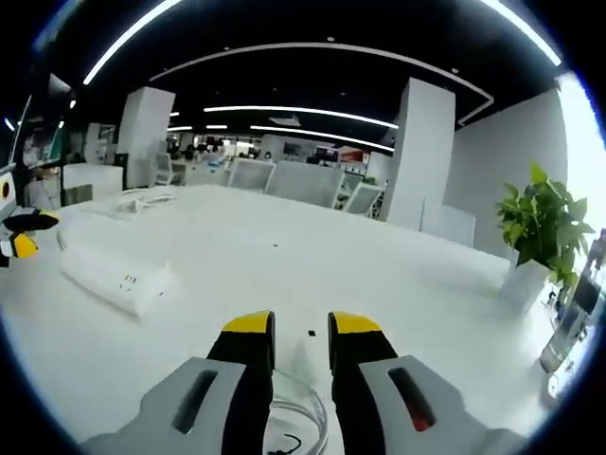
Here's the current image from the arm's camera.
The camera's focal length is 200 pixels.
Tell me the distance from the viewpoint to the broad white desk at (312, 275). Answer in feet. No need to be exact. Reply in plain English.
The camera depth at the broad white desk at (312, 275) is 1 ft.

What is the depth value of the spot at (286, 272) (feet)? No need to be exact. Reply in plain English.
Measured from the camera, the spot at (286, 272) is 1 ft away.

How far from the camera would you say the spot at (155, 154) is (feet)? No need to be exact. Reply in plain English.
The spot at (155, 154) is at a depth of 9 ft.

